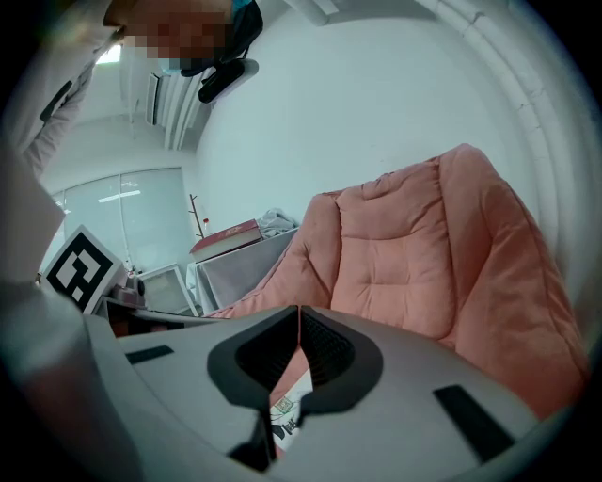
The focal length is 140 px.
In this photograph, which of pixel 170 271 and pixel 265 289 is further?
pixel 170 271

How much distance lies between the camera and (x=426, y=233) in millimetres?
312

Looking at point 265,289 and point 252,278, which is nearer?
point 265,289

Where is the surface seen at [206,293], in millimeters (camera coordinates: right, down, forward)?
(-274, 162, 348)

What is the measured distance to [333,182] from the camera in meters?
0.679

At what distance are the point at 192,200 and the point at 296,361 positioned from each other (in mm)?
2693

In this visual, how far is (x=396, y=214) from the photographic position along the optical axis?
1.240 ft

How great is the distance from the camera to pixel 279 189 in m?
0.918

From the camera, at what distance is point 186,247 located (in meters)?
1.933

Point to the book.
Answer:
[292,410]

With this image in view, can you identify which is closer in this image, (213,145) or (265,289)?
(265,289)

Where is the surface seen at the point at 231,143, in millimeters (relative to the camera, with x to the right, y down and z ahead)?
(-705, -941, 1194)

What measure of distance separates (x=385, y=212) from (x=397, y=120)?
1.391 ft

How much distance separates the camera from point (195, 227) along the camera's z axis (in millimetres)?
2075

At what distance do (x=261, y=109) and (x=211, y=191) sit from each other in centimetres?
139.1

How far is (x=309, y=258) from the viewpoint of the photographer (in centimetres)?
48.5

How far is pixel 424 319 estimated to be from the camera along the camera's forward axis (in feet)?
0.775

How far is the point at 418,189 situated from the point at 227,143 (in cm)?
169.8
